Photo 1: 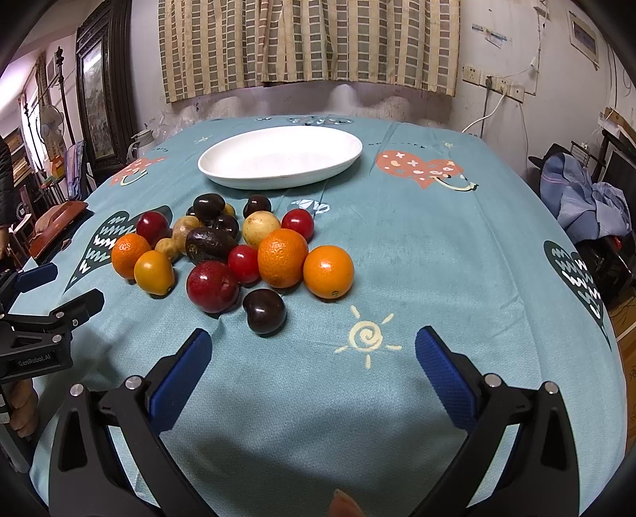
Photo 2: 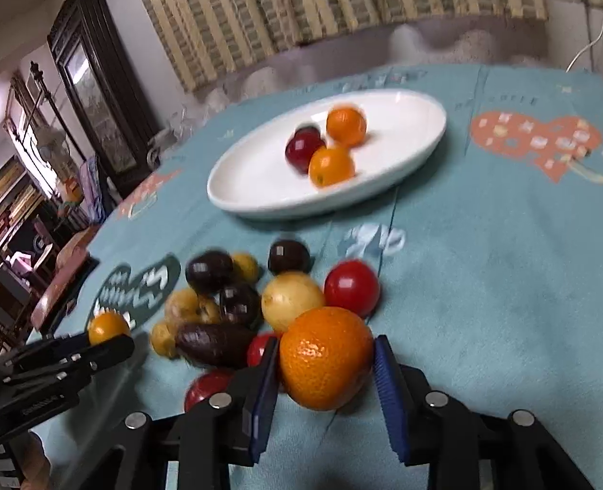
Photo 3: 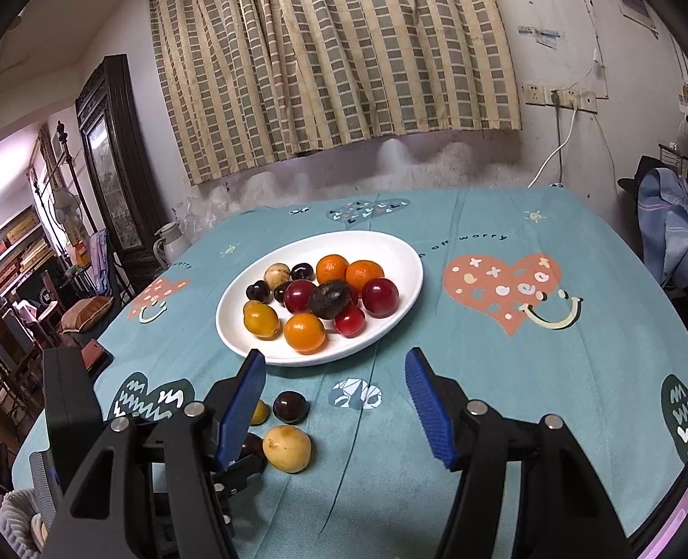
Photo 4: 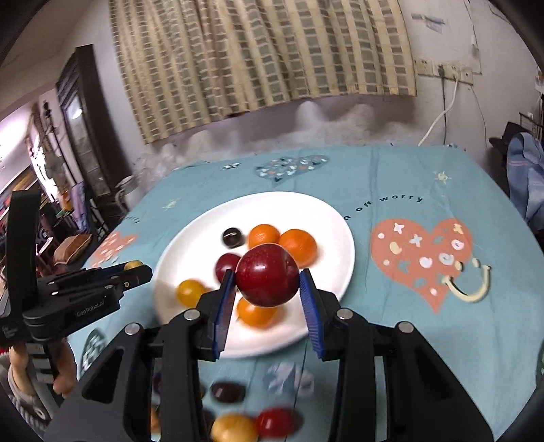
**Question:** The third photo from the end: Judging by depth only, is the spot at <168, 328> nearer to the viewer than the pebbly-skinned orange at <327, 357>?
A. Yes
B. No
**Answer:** B.

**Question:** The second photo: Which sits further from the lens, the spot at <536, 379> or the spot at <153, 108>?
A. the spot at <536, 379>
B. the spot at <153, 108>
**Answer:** B.

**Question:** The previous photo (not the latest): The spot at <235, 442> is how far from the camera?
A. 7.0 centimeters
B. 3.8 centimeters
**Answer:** A.

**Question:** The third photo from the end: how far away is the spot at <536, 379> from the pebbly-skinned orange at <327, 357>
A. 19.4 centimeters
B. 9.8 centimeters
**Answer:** B.

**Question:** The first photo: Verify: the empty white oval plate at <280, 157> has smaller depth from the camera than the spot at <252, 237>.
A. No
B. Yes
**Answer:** A.

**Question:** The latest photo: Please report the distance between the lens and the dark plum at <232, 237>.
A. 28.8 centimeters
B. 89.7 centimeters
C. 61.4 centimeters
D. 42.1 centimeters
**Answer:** A.

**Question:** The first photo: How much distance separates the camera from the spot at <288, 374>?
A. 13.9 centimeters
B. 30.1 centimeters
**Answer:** A.

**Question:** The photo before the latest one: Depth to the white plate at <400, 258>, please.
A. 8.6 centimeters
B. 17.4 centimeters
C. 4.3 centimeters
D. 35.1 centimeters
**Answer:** D.

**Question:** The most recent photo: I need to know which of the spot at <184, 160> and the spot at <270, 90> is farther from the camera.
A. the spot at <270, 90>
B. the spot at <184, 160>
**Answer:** B.

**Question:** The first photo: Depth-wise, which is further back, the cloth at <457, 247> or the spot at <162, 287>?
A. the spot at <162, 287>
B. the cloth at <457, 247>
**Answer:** B.

